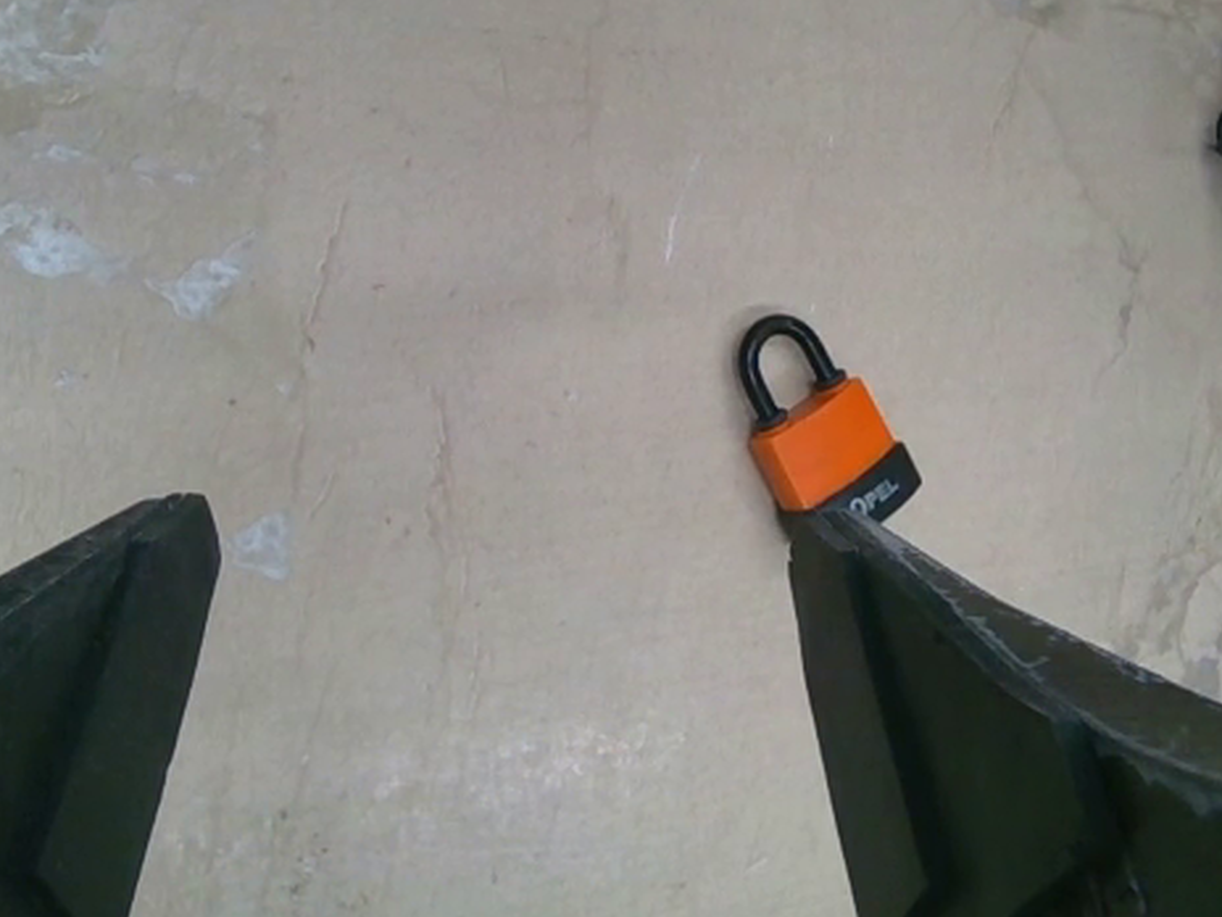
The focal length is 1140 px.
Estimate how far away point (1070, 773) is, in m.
0.071
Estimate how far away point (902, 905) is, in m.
0.103
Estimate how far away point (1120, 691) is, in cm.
8.4
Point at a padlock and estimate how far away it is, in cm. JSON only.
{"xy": [833, 462], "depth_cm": 35.0}
